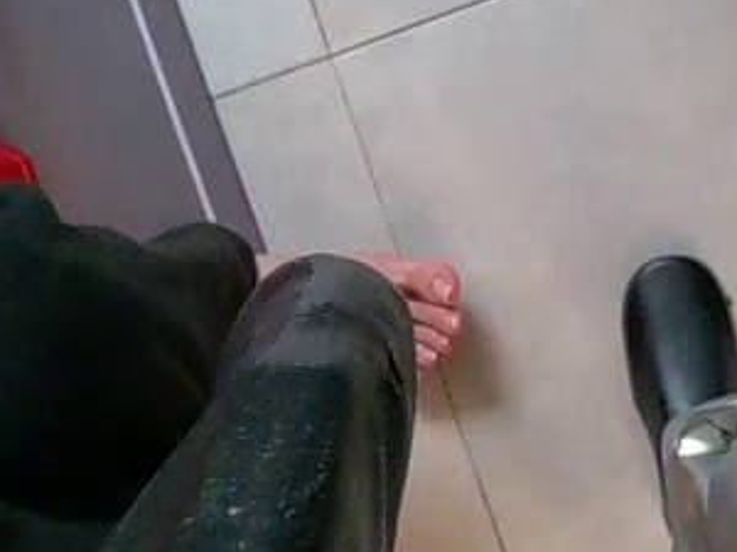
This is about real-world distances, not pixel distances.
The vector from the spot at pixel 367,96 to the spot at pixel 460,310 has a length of 16.0 centimeters.
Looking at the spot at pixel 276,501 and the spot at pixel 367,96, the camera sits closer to the spot at pixel 276,501.
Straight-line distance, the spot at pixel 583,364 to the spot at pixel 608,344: 2.2 centimeters.
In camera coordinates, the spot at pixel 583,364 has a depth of 67.9 centimeters.
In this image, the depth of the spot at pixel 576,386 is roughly 68.1 centimeters.
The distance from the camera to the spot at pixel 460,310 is 69.4 centimeters.
